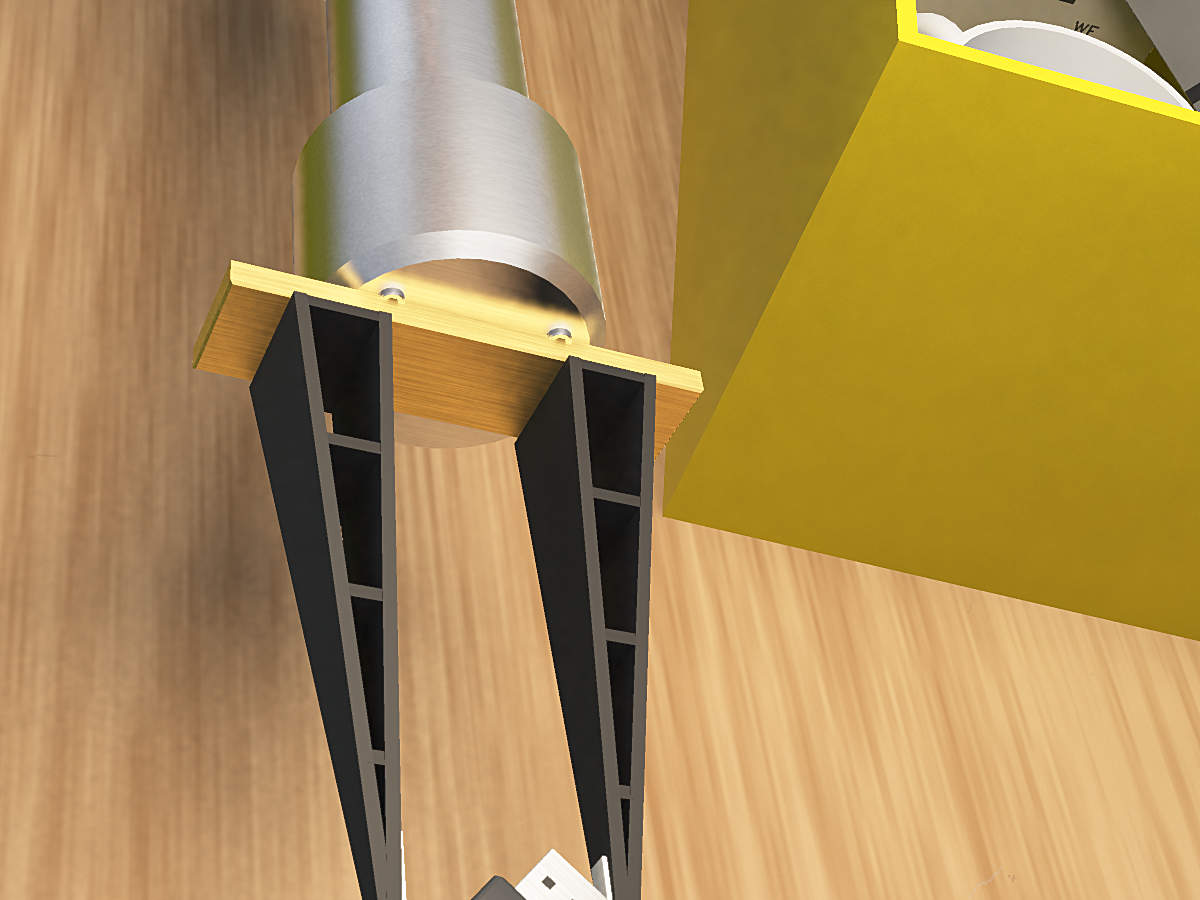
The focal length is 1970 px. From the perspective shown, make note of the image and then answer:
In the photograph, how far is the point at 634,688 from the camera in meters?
0.33

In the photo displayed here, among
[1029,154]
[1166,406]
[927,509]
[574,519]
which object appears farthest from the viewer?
[927,509]

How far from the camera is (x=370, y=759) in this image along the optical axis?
0.996ft

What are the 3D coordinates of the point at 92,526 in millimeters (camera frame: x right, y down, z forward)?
(-127, 19, 492)

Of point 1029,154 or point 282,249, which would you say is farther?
point 282,249

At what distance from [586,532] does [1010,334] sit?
178 millimetres

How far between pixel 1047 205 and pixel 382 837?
0.782ft

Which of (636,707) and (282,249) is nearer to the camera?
(636,707)

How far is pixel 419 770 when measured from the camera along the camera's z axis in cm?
47.3

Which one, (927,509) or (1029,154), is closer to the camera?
(1029,154)

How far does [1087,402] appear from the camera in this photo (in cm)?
50.3

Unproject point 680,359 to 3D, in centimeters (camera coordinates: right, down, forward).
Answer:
(2.3, -2.6, 57.3)

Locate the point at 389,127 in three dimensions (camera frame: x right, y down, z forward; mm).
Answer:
(-40, -62, 378)

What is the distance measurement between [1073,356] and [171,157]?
0.883 feet

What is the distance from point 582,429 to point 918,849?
0.630 feet

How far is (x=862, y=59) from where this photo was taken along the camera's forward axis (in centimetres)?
44.9

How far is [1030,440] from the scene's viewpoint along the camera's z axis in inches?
20.26

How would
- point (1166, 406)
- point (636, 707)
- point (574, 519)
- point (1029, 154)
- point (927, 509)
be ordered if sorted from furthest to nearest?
1. point (927, 509)
2. point (1166, 406)
3. point (1029, 154)
4. point (574, 519)
5. point (636, 707)

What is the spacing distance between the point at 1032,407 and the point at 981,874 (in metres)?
0.12

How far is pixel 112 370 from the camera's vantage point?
525 mm

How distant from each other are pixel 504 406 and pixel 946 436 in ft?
0.57

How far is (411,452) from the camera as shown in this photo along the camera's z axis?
1.759 feet

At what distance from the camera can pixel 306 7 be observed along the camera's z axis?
0.64m
